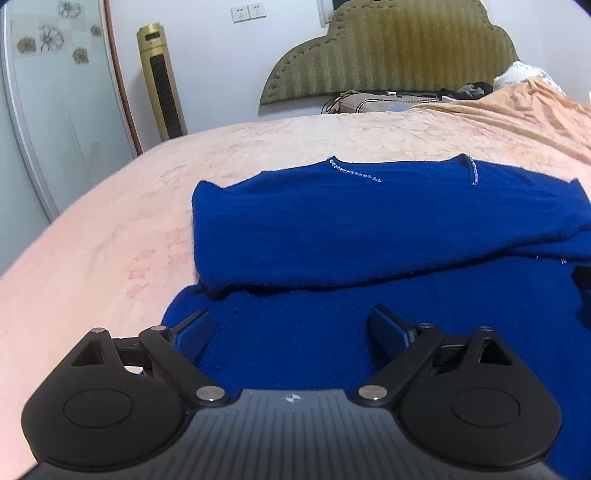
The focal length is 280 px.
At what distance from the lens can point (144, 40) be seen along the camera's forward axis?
2.714 feet

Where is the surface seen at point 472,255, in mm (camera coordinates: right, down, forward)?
(123, 6, 160)

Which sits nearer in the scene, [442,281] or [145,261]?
[442,281]

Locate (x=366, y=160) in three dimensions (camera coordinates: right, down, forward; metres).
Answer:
(0.099, -0.114, 0.347)

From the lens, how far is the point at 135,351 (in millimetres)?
83

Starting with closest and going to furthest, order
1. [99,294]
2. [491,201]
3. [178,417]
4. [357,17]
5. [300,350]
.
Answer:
[178,417] < [300,350] < [99,294] < [491,201] < [357,17]

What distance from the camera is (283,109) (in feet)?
4.344

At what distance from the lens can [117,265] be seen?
0.732 feet

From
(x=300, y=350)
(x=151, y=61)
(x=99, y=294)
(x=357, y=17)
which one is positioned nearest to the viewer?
(x=300, y=350)

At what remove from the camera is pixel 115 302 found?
0.182 meters

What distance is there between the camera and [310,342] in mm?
136

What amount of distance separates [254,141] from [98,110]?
3.408ft

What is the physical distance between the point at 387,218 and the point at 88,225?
14.78 inches

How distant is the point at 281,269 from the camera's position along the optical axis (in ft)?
0.567

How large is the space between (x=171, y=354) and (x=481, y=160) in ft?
1.311

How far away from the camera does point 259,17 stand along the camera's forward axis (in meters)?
1.032

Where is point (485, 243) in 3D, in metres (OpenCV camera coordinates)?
(0.137, -0.002, 0.163)

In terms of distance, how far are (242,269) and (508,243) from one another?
19.1cm

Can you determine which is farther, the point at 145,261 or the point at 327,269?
the point at 145,261

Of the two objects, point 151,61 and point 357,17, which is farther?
point 357,17

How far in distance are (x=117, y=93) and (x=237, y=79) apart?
0.663 m

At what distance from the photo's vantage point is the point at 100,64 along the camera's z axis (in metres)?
0.900

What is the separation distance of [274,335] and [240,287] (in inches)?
1.66
